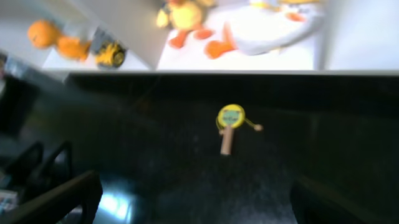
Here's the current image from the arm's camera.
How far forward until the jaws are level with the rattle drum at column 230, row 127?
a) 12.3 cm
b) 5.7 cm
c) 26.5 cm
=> c
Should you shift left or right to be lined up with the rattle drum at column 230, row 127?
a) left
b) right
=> b
